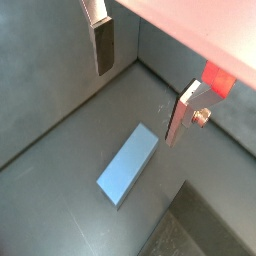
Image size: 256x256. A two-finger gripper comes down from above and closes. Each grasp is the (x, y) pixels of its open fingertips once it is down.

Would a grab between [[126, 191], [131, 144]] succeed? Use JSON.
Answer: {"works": false, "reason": "too_narrow"}

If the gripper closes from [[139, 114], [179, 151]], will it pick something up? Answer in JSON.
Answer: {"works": false, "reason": "misses"}

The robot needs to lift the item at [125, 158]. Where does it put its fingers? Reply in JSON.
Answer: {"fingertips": [[115, 151], [144, 182]]}

